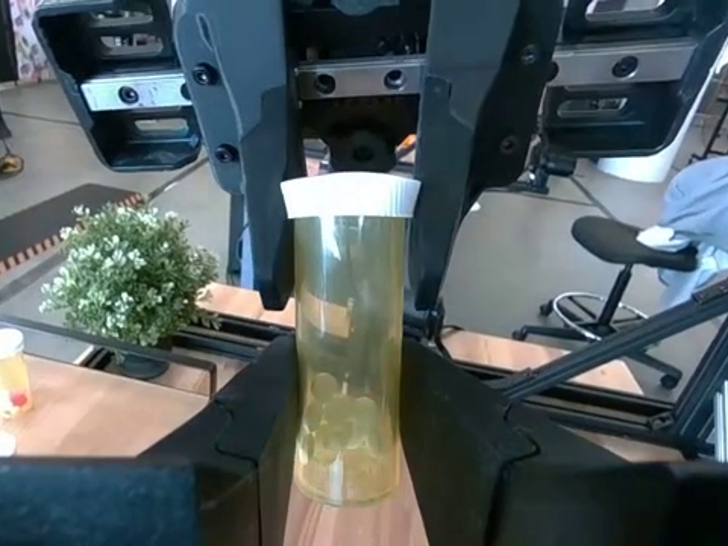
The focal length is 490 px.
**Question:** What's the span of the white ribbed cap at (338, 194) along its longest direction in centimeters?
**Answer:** That's around 2.7 centimetres.

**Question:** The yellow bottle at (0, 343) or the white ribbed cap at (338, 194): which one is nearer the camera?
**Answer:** the white ribbed cap

